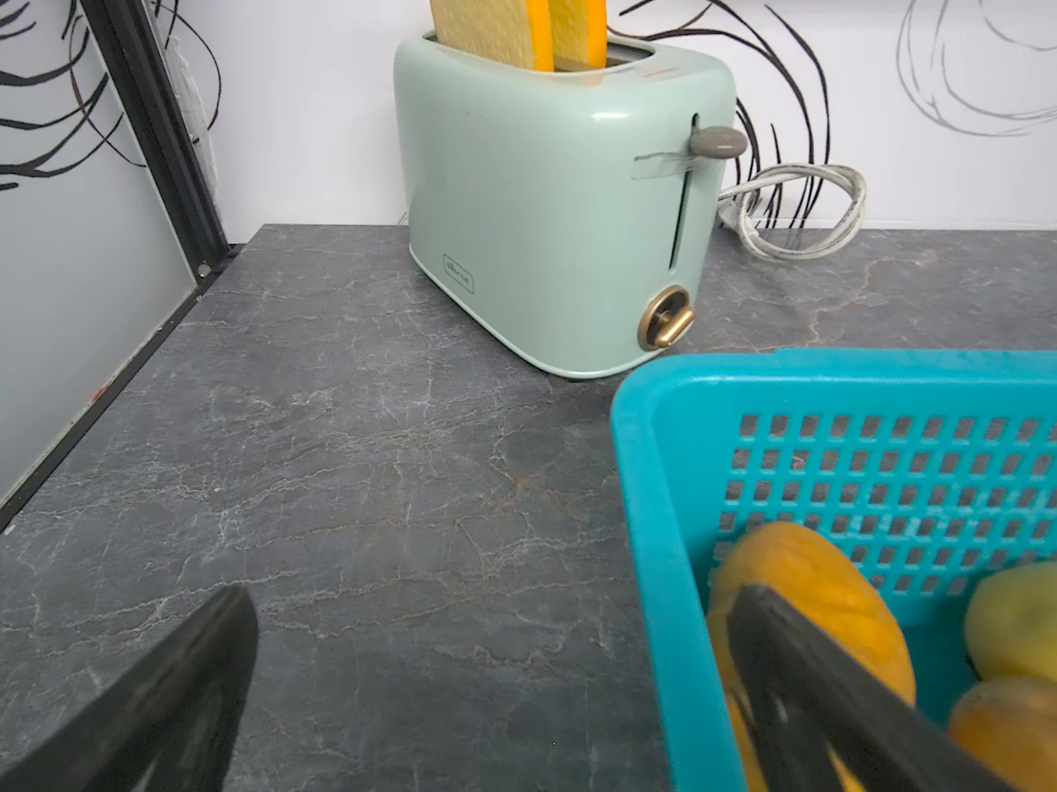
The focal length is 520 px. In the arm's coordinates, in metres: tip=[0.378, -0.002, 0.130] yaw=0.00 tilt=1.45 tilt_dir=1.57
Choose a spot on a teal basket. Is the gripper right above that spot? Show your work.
Teal basket: at (964, 464)
Going straight down, the gripper lands: below the image
Offset right in the image ≈ 0.169 m
Offset up in the image ≈ 0.078 m
Image right, in the arm's axes = (cos(yaw), sin(yaw)) = (cos(0.00), sin(0.00)) = (1.000, 0.000)
Image up, in the arm's axes = (-sin(yaw), cos(yaw)) = (0.000, 1.000)
Move = offset right * image right + offset up * image up = 0.169 * (1.000, 0.000) + 0.078 * (0.000, 1.000) = (0.169, 0.078) m
Goal = tip + move = (0.378, -0.002) + (0.169, 0.078) = (0.547, 0.076) m
Length of the move = sqrt(0.169^2 + 0.078^2) = 0.186 m
Lined up (within 0.02 m)? 0.186 >= 0.02, so no
